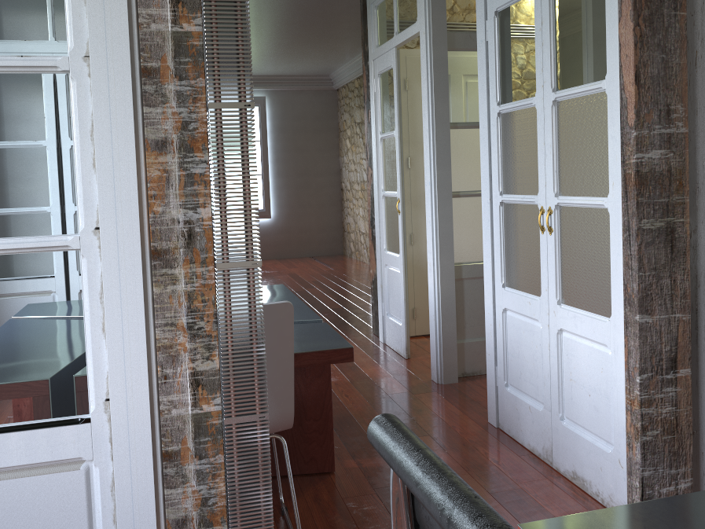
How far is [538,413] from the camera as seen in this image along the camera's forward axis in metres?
3.17

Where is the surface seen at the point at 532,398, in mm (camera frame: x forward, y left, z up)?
(3251, -828, -612)

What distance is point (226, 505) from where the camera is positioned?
184 cm

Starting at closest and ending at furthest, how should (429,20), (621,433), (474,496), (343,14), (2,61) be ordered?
1. (474,496)
2. (2,61)
3. (621,433)
4. (429,20)
5. (343,14)

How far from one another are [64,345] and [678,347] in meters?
1.68

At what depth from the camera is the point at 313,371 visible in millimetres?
3074

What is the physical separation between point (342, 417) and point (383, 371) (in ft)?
2.97

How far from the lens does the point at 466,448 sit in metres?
3.35

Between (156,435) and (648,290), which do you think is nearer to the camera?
(156,435)

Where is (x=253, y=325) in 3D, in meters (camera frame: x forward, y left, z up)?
(1.78, 0.25, -0.15)

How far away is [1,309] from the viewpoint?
66.4 inches

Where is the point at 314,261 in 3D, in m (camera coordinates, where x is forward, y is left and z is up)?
(11.03, 0.60, 0.05)

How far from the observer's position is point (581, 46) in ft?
8.61

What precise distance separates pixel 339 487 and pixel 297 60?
7805mm

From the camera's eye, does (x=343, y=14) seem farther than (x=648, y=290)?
Yes

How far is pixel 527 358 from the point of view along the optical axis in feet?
10.7

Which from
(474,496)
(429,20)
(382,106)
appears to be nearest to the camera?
(474,496)

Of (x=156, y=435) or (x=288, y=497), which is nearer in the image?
(x=156, y=435)

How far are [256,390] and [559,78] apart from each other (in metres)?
1.82

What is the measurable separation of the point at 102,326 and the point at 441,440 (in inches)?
84.2

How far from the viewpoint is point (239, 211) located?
5.85 ft

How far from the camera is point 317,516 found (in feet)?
9.03

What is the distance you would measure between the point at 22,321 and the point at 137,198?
402 millimetres
